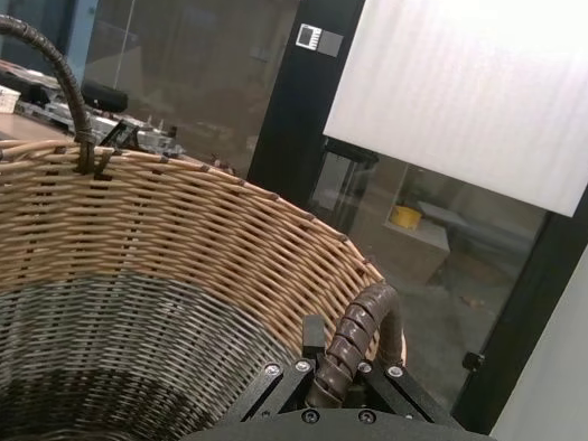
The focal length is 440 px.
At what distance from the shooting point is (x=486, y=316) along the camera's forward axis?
140.2 centimetres

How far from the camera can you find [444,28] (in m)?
1.134

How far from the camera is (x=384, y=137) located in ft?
4.091

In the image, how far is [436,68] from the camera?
45.77 inches

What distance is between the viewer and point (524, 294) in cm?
122.1

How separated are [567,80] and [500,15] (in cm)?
23.3

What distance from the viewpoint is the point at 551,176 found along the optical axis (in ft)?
3.695

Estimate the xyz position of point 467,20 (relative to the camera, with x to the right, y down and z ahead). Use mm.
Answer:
(447, -515, 1113)

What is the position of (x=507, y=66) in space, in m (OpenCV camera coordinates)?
(0.547, -0.394, 1.106)

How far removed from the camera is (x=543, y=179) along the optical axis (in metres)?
1.134

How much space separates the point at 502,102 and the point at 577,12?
258mm

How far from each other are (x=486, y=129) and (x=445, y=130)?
0.105 meters

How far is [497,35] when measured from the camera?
43.16 inches

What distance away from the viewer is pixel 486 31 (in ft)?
3.620

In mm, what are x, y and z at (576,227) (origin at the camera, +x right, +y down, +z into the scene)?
(729, 19, 1122)
